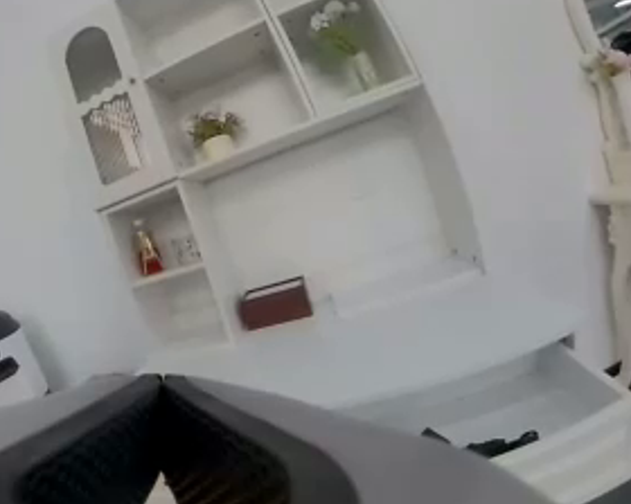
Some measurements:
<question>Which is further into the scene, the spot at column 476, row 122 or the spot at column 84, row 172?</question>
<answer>spot at column 476, row 122</answer>
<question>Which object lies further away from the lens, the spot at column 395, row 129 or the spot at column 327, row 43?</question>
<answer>spot at column 395, row 129</answer>
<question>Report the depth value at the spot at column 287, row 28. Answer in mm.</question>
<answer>883</answer>
